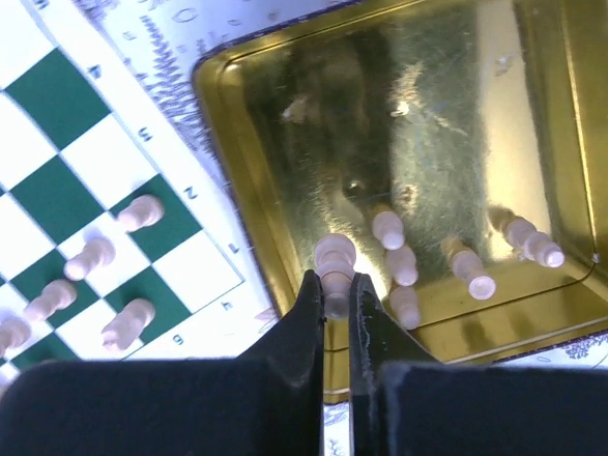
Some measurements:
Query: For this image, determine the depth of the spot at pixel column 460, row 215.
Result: 9.3 in
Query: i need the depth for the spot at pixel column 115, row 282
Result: 10.3 in
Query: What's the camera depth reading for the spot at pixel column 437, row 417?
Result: 1.2 in
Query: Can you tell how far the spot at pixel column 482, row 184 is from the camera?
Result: 9.1 in
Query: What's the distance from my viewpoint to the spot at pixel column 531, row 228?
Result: 8.7 in
